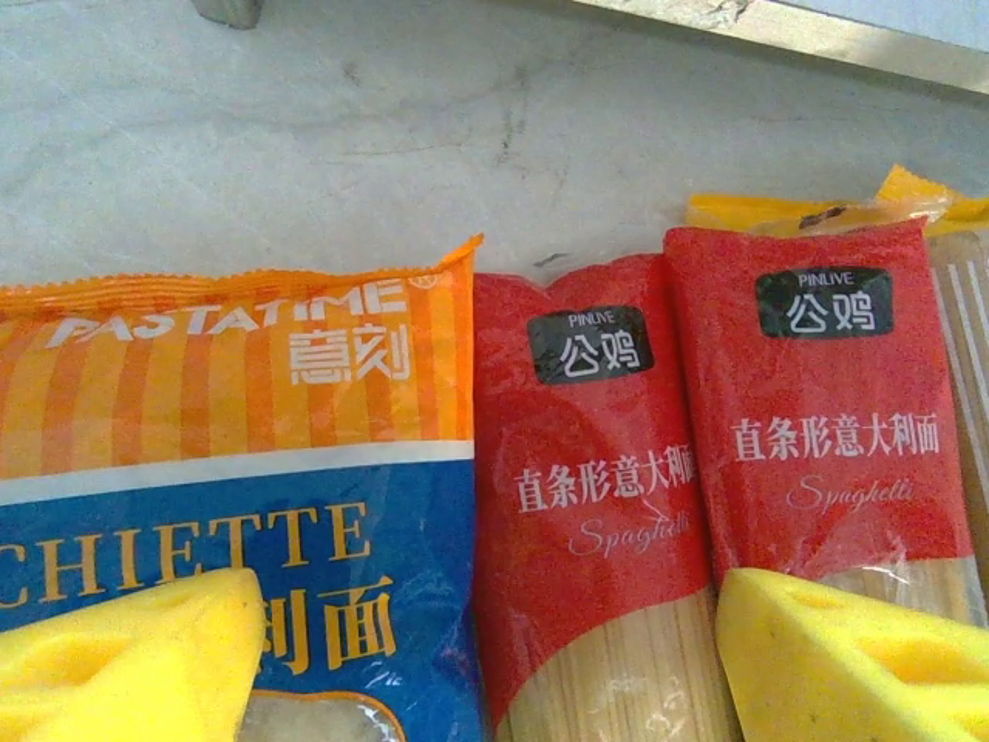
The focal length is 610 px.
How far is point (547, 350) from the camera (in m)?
0.171
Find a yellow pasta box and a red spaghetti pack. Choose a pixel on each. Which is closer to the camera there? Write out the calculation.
Yellow pasta box: pixel (266, 421), depth: about 12.7 cm
Red spaghetti pack: pixel (815, 359), depth: about 17.3 cm
Compare the depths: 12.7 < 17.3
Closer: yellow pasta box
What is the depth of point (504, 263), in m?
0.209
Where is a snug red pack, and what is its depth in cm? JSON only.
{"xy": [595, 603], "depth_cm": 16.5}
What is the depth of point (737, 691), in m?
0.088
